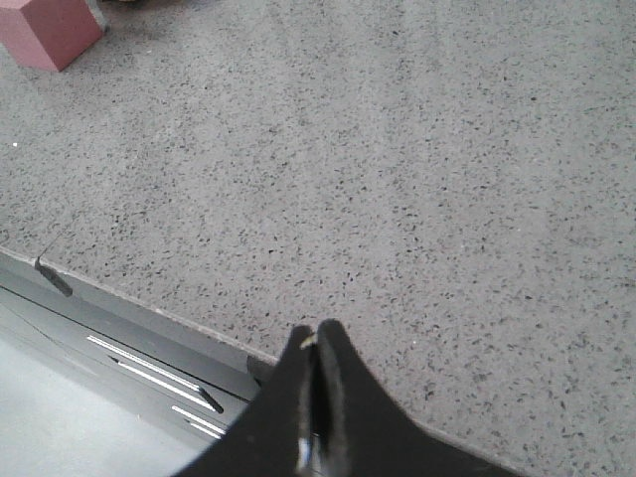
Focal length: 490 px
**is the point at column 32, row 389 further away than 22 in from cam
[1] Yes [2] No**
[1] Yes

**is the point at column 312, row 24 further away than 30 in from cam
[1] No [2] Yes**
[1] No

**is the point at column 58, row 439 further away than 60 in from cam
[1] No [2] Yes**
[1] No

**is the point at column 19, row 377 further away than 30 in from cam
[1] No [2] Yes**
[2] Yes

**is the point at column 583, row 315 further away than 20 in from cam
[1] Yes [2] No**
[2] No

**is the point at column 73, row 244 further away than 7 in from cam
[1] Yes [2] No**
[1] Yes

